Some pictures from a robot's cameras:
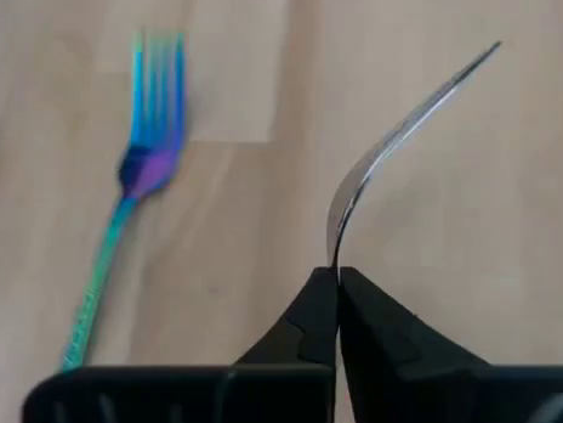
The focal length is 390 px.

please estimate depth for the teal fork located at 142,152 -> 16.2 centimetres.
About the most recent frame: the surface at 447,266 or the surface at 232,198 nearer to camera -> The surface at 447,266.
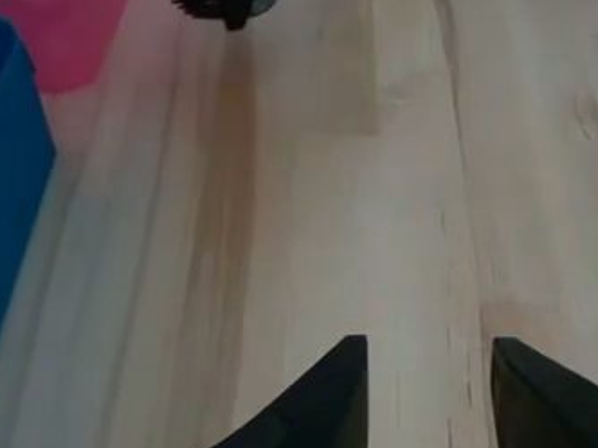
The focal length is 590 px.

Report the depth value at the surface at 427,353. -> 25.7 centimetres.
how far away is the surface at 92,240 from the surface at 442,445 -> 18.8 centimetres.
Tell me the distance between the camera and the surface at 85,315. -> 27.3 centimetres.
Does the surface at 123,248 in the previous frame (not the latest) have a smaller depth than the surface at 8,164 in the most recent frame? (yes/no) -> Yes.
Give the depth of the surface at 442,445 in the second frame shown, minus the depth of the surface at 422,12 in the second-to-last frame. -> 7.8 centimetres.
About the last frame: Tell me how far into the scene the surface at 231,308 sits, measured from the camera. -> 27.3 centimetres.
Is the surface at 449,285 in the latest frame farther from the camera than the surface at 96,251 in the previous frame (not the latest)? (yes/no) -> Yes.
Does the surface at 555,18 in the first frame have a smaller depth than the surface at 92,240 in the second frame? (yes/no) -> Yes.
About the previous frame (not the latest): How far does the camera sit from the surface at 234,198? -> 15.2 centimetres.
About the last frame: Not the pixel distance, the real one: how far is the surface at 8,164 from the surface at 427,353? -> 19.9 centimetres.
